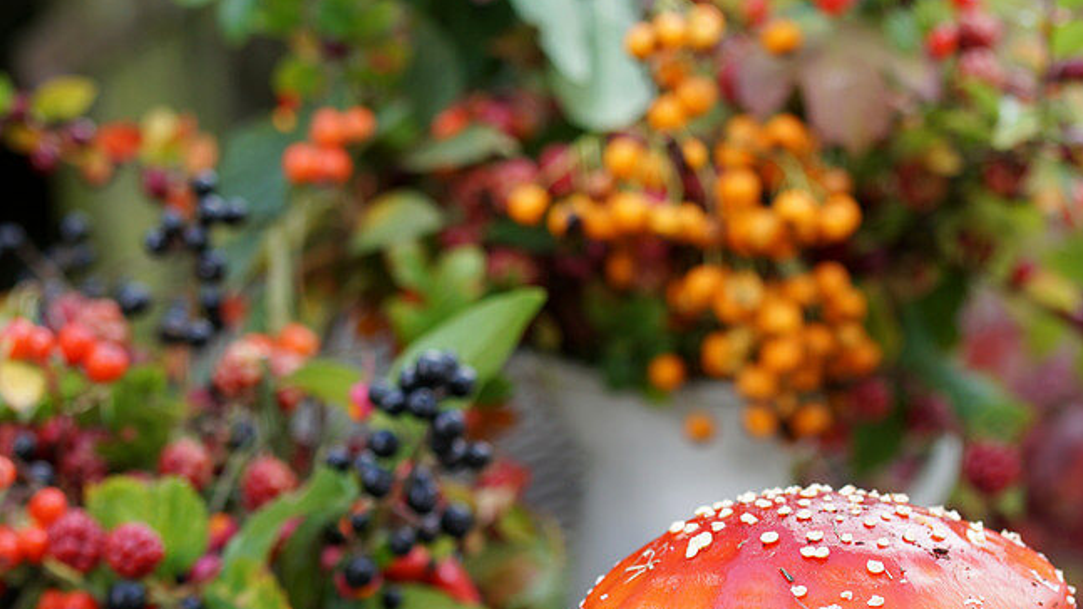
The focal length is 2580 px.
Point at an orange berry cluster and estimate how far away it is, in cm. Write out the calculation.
Pixel: (727, 238)
Endpoints: (628, 39), (831, 429)
Span in pixels = sqrt((831 - 628)^2 + (429 - 39)^2) = 440 px
Physical span ≈ 14.5 cm
Depth = focal length * physical span / span in pixels = 2580 * 14.5 / 440 = 85.0 cm
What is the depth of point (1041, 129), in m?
0.849
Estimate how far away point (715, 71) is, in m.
0.863
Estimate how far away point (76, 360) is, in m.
0.799
